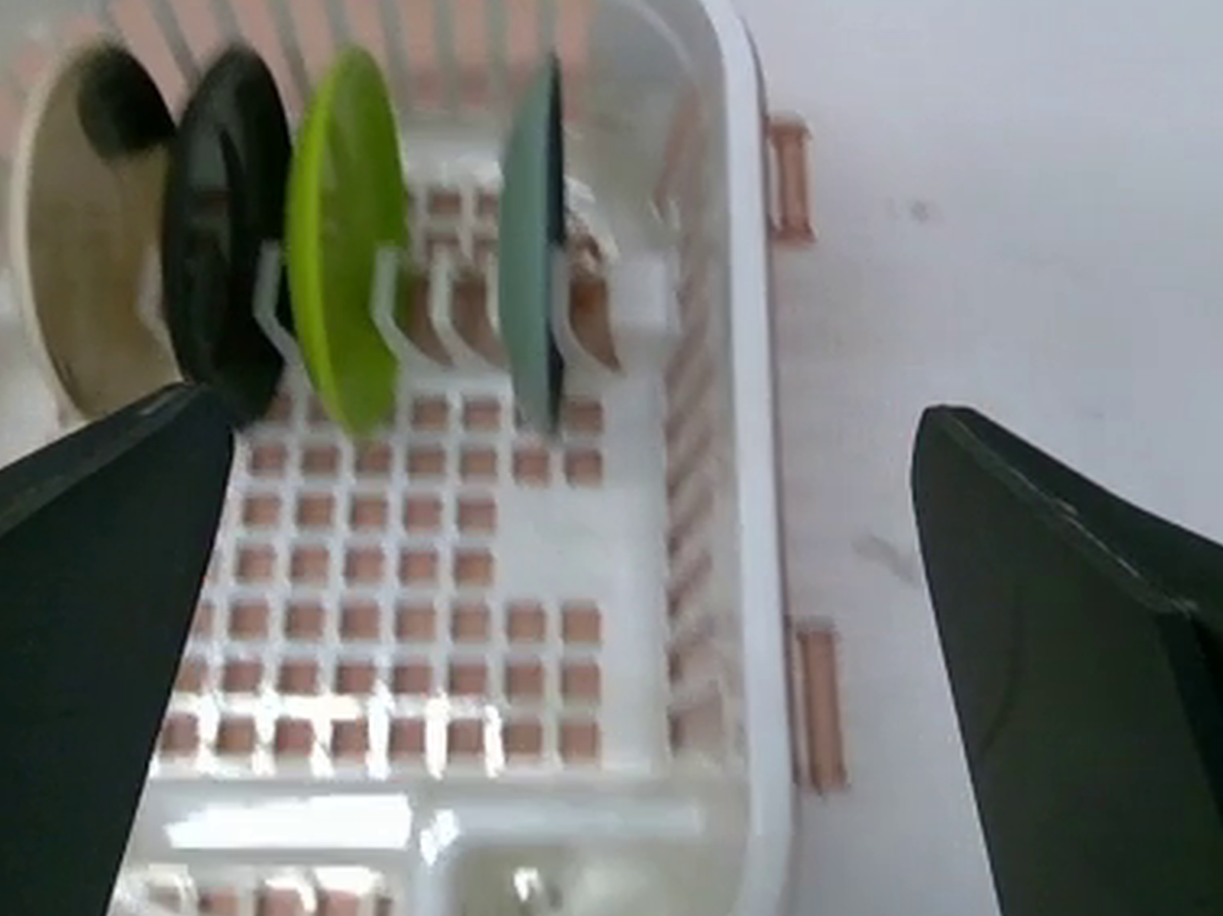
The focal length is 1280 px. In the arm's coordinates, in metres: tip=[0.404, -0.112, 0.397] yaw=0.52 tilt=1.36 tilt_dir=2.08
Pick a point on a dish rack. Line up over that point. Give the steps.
Dish rack: at (567, 823)
Where the gripper would land: (544, 771)
Gap right in the picture ~ 0.007 m
Gap up in the picture ~ -0.025 m
Picture right, in the arm's axes = (cos(yaw), sin(yaw)) = (cos(0.52), sin(0.52)) = (0.868, 0.497)
Picture up, in the arm's axes = (-sin(yaw), cos(yaw)) = (-0.497, 0.868)
Move = gap right * picture right + gap up * picture up = 0.007 * (0.868, 0.497) + (-0.025) * (-0.497, 0.868) = (0.019, -0.018) m
New position = tip + move = (0.404, -0.112) + (0.019, -0.018) = (0.423, -0.130) m
Length of the move = sqrt(0.019**2 + (-0.018)**2) = 0.026 m
Lined up before the move (within 0.02 m)? 0.026 >= 0.02, so no
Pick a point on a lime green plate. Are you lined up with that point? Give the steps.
Lime green plate: at (344, 218)
Where the gripper would land: (544, 771)
Gap right in the picture ~ -0.078 m
Gap up in the picture ~ 0.172 m
Picture right, in the arm's axes = (cos(yaw), sin(yaw)) = (cos(0.52), sin(0.52)) = (0.868, 0.497)
Picture up, in the arm's axes = (-sin(yaw), cos(yaw)) = (-0.497, 0.868)
Move = gap right * picture right + gap up * picture up = -0.078 * (0.868, 0.497) + 0.172 * (-0.497, 0.868) = (-0.153, 0.111) m
New position = tip + move = (0.404, -0.112) + (-0.153, 0.111) = (0.251, -0.001) m
Length of the move = sqrt((-0.153)**2 + 0.111**2) = 0.189 m
Lined up (within 0.02 m)? 0.189 >= 0.02, so no
